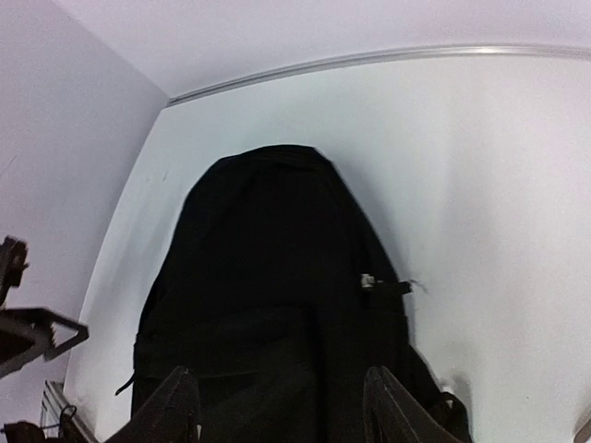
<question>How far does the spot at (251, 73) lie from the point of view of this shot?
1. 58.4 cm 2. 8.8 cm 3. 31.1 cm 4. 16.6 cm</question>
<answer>1</answer>
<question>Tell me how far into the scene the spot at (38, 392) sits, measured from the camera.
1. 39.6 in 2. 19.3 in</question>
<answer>2</answer>
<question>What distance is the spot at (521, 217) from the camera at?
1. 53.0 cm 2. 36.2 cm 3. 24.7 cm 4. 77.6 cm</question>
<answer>3</answer>
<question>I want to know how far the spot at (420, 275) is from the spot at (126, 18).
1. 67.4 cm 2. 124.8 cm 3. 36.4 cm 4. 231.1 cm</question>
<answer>1</answer>
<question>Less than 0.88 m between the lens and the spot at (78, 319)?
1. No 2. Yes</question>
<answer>2</answer>
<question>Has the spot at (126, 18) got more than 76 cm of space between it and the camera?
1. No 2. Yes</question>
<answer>1</answer>
